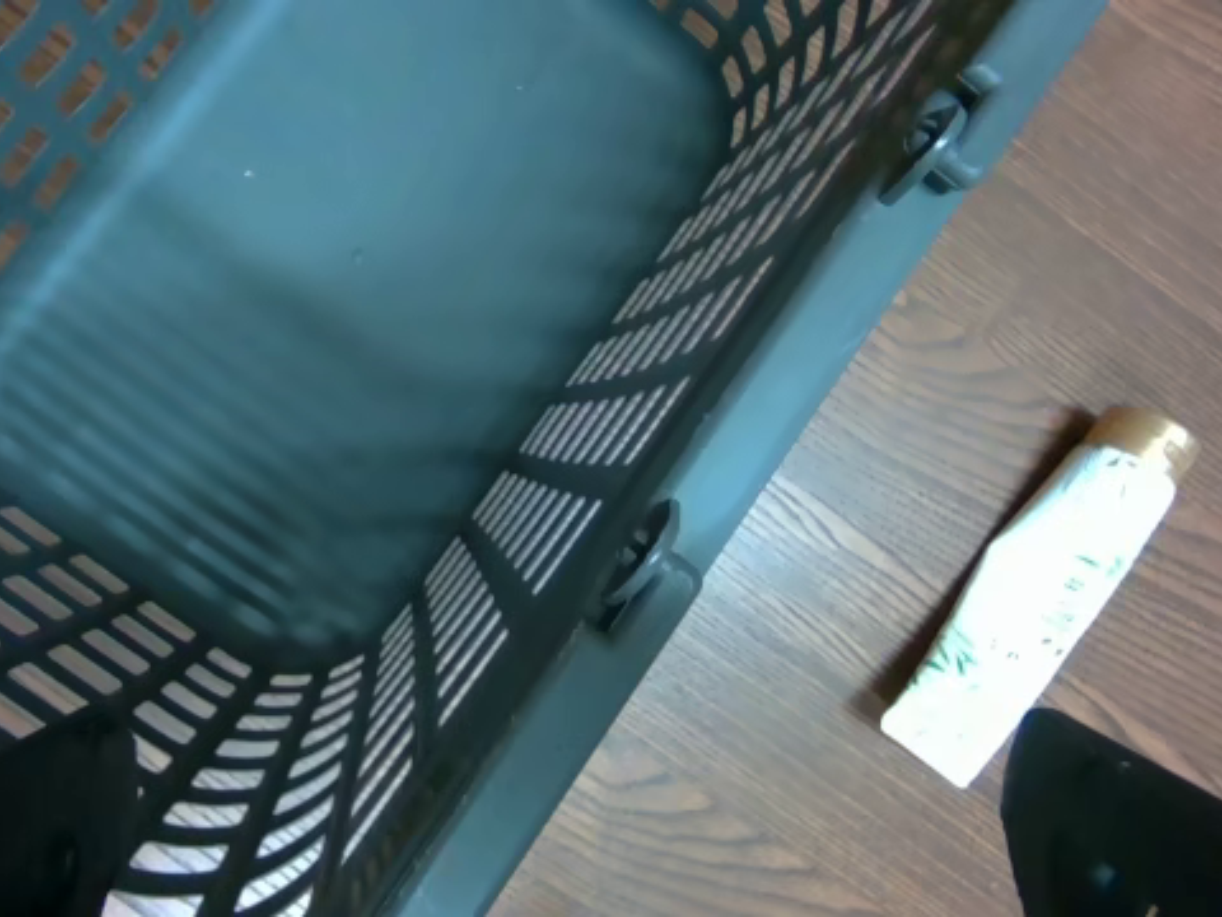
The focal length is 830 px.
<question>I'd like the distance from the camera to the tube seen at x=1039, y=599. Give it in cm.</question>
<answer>It's 42.6 centimeters away.</answer>
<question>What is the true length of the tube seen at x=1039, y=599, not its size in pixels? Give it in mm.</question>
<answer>Roughly 224 millimeters.</answer>
